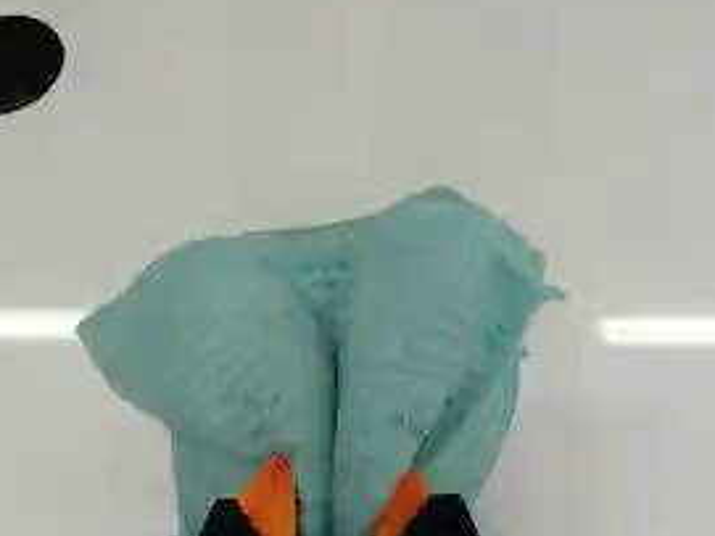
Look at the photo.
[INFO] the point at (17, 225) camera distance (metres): 0.394
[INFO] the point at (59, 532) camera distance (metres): 0.296
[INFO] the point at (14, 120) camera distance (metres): 0.433
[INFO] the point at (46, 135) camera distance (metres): 0.427
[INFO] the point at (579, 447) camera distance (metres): 0.326
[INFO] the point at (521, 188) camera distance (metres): 0.407
